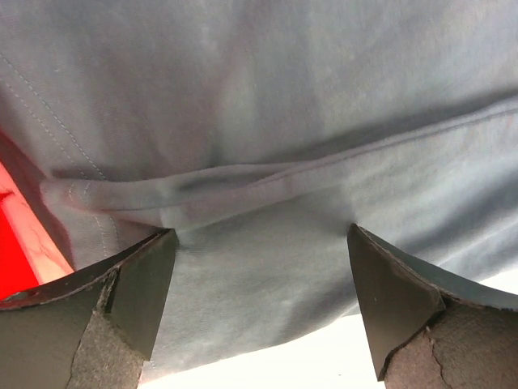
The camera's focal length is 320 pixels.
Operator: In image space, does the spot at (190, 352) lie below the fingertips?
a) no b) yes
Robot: b
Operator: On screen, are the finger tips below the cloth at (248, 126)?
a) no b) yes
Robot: b
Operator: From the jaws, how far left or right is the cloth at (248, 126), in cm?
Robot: Left 0.4 centimeters
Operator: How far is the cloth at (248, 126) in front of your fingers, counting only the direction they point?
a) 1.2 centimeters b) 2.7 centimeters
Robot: b
